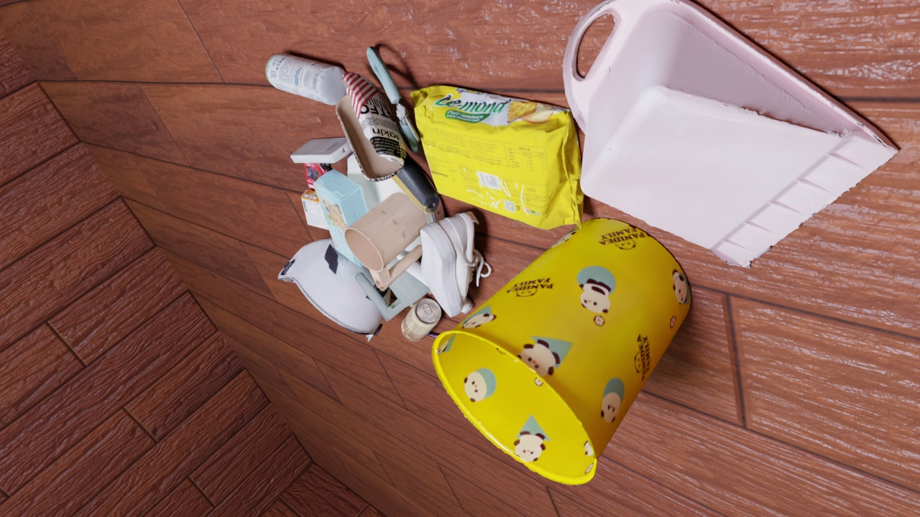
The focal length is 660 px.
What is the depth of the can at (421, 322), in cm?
132.8
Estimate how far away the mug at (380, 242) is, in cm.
103.4
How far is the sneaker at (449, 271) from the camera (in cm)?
106.1
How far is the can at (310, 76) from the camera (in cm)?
103.3
